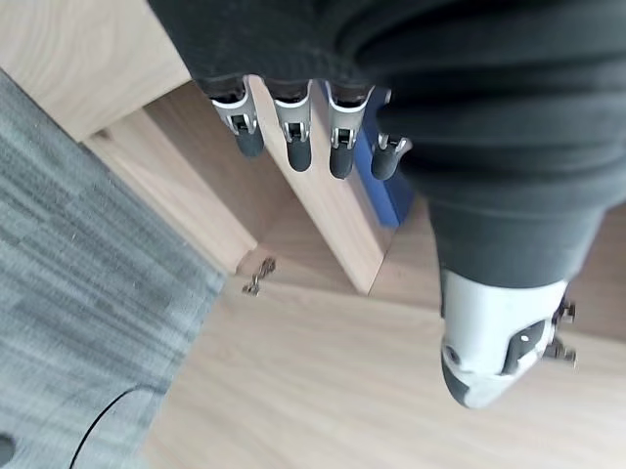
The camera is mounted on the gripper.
From where the picture was taken, pixel column 420, row 131 is about 61mm away.
The distance from the camera to pixel column 133, row 134 is 582mm.
The segment joining pixel column 307, row 269 and pixel column 222, row 252 has a length of 236mm.
As far as I can tell, pixel column 307, row 269 is 658mm from the camera.
The estimated depth of pixel column 222, row 252 from the camera is 754mm.
Of pixel column 53, row 272 and pixel column 594, row 280, the one in front from the camera's view is pixel column 594, row 280.
